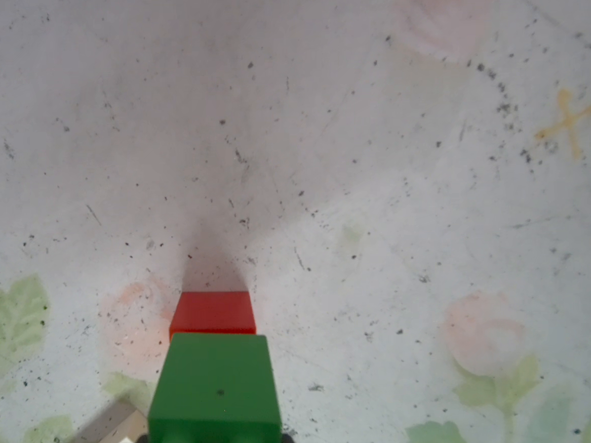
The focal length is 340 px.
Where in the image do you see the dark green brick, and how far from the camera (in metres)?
(211, 391), 0.083 metres

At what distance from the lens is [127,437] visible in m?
0.135

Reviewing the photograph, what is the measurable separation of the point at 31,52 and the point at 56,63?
11mm

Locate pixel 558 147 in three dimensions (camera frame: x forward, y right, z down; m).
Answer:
(0.175, 0.105, -0.027)

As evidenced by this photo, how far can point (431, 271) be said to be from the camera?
0.172 meters

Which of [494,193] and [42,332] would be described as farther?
[494,193]

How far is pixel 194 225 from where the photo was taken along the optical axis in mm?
147

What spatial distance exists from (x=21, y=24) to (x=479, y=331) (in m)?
0.237

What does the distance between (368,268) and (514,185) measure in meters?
0.068

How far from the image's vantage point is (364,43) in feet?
0.500

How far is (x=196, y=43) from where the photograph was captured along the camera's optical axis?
0.138 metres

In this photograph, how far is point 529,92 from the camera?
169 mm

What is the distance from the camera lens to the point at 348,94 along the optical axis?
15.4cm

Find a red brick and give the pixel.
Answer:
(213, 312)

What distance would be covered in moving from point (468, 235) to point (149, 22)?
0.160 meters

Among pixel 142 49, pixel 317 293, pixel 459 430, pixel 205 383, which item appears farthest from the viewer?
pixel 459 430

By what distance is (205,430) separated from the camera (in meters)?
0.073

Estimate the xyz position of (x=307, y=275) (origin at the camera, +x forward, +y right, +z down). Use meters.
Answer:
(0.161, 0.004, 0.024)

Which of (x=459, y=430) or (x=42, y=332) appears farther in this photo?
(x=459, y=430)
